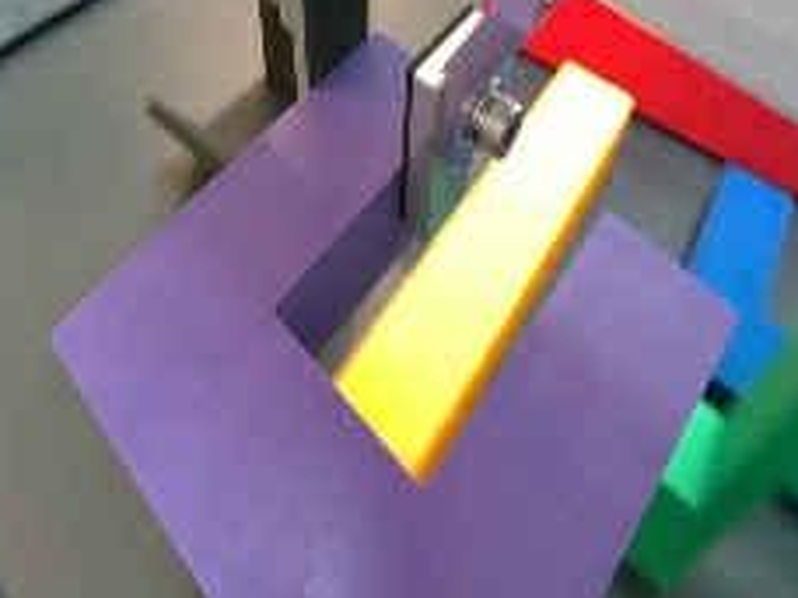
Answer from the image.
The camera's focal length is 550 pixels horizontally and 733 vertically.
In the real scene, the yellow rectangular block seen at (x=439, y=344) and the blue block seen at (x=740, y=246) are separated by 0.15 meters, point to point.
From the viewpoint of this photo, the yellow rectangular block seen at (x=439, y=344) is 0.21 meters away.
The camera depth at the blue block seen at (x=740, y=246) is 0.24 meters.
